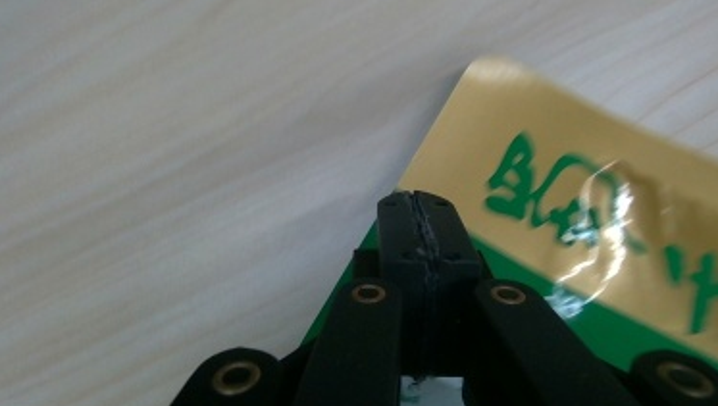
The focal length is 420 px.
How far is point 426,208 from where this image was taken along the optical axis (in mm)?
98

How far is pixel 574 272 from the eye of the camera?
0.128 metres

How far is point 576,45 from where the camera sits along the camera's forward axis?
6.00 inches

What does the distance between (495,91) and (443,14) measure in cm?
4.3

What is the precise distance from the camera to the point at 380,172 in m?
0.151

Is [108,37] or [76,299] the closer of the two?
[76,299]

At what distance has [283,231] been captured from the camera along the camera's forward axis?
0.496 feet

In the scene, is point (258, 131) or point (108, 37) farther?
point (108, 37)

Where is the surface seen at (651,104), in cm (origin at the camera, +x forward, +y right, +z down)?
(14.1, 10.3, -3.4)

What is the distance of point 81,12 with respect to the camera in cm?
19.7

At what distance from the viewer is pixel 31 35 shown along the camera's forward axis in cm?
19.8

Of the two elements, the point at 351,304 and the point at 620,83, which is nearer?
the point at 351,304

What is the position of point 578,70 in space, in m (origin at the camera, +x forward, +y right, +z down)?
(0.149, 0.081, -0.049)

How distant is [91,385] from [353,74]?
0.481 ft

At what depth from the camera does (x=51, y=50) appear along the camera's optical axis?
19.4 centimetres

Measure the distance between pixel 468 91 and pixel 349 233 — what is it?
66mm

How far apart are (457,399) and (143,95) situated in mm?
167
